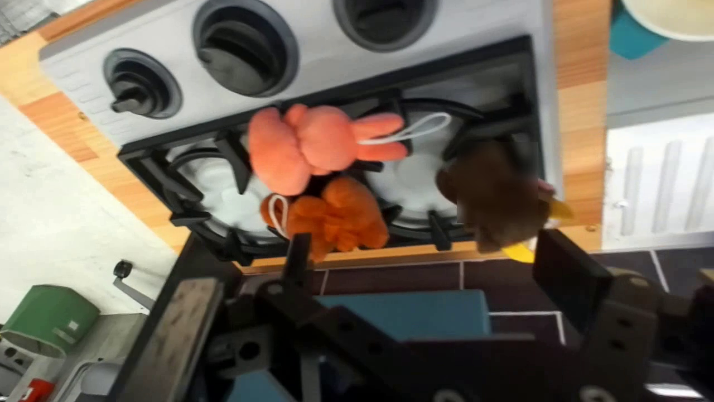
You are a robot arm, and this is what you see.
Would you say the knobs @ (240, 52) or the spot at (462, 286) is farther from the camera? The spot at (462, 286) is more distant.
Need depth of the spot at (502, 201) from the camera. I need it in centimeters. It's 20.2 centimeters away.
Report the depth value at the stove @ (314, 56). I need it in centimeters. 21.5 centimeters or so.
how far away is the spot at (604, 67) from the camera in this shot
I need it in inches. The spot at (604, 67) sits about 8.1 inches away.
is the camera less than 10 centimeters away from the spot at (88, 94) No.
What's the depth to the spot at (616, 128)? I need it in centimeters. The spot at (616, 128) sits about 23.1 centimeters away.
